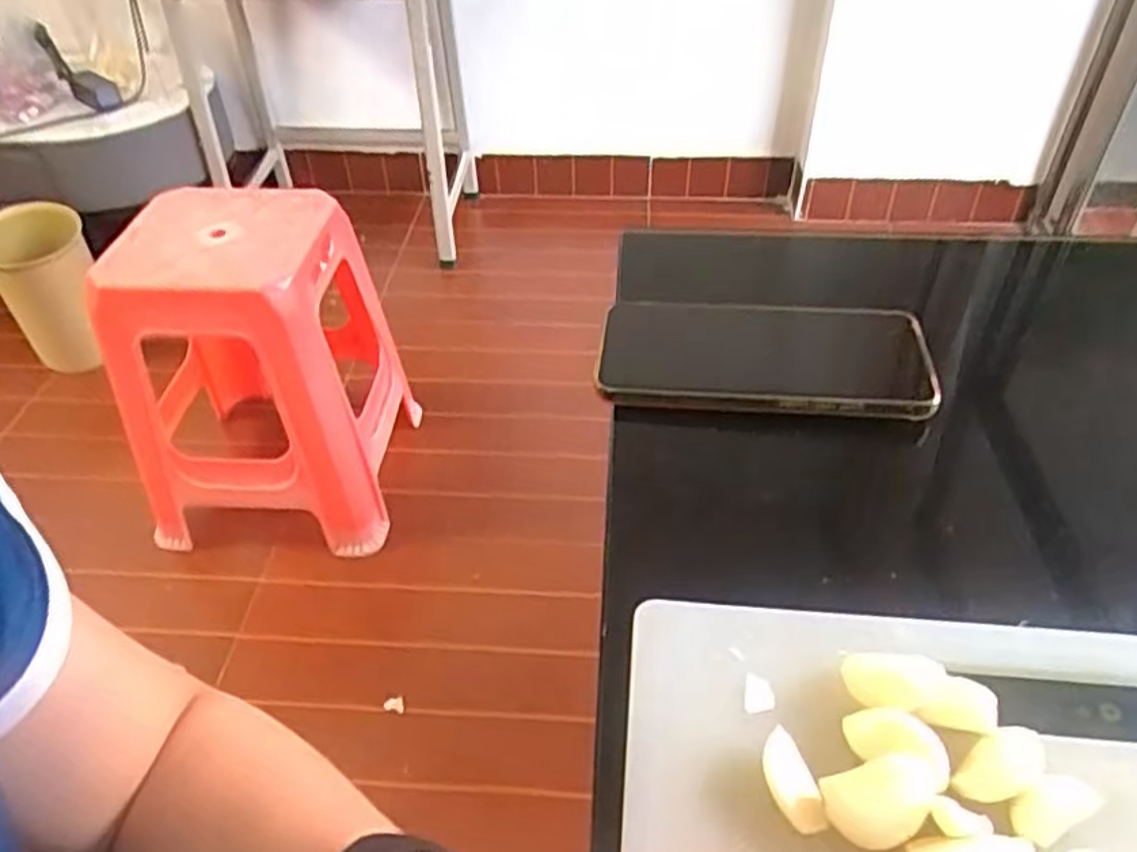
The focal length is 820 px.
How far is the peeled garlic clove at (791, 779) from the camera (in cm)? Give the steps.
Endpoints: (769, 733), (819, 833)
True size ≈ 3.4 cm
Apparent size = sqrt((819 - 769)^2 + (833 - 733)^2) = 112 px
Distance from the camera = focal length * true size / apparent size = 820 * 3.4 / 112 = 24.9 cm
